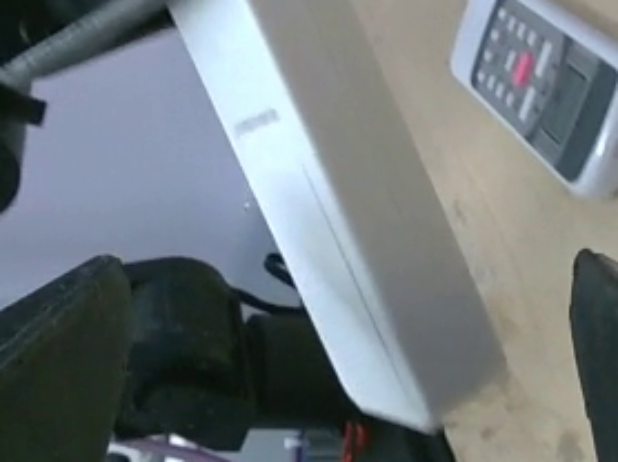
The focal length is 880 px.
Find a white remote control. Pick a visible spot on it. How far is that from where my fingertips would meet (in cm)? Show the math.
Where the fingertips would meet: at (347, 272), depth ≈ 14.9 cm
White remote control: at (576, 96), depth ≈ 32.0 cm
Ahead = object depth - fingertip depth = 32.0 - 14.9 = 17.1 cm
Right of the fingertips ≈ 8.2 cm
Down from the fingertips ≈ -4.4 cm
Distance = √(ahead² + right² + down²) = √(17.1² + 8.2² + (-4.4)²) = 19.5 cm
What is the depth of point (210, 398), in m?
0.42
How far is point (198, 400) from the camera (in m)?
0.42
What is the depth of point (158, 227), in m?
0.76
